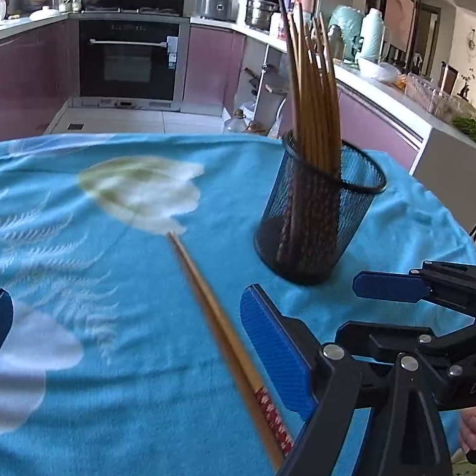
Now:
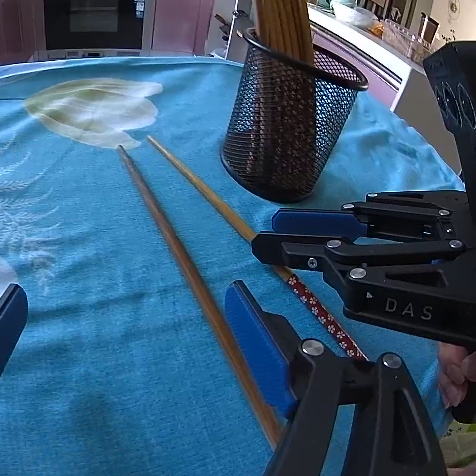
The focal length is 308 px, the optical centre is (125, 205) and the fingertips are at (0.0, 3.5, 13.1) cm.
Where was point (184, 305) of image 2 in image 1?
[219, 376]
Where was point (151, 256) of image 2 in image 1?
[194, 335]
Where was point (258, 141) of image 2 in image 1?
[288, 233]
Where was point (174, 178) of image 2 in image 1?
[214, 264]
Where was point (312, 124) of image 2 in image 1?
[336, 216]
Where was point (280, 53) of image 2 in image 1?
[314, 164]
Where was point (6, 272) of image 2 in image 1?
[73, 344]
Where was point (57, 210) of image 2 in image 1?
[115, 292]
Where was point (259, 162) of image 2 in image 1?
[288, 251]
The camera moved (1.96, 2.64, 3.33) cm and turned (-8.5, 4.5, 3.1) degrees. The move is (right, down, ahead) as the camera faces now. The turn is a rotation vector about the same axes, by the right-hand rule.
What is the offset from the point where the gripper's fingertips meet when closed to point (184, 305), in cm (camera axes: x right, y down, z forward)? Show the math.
Match in image 1: (219, 376)
Lens distortion: too large to triangulate
Depth ≈ 14.2 cm
Right of the camera ≈ 2.9 cm
Down from the camera ≈ 4.8 cm
Offset = (right, down, depth) - fingertips = (2.9, 4.8, 14.2) - (0.0, 3.5, 13.1) = (2.9, 1.3, 1.1) cm
Between the fingers? maybe
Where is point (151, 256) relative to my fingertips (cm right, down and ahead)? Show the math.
Match in image 1: (194, 335)
Lens distortion: too large to triangulate
Depth ≈ 16.1 cm
Right of the camera = (x - centre x) × depth / focal length = (151 - 125) × 16.1 / 308 = 1.4 cm
Down from the camera = (y - centre y) × depth / focal length = (256 - 205) × 16.1 / 308 = 2.7 cm
Offset = (right, down, depth) - fingertips = (1.4, 2.7, 16.1) - (0.0, 3.5, 13.1) = (1.4, -0.8, 3.0) cm
Between the fingers? no
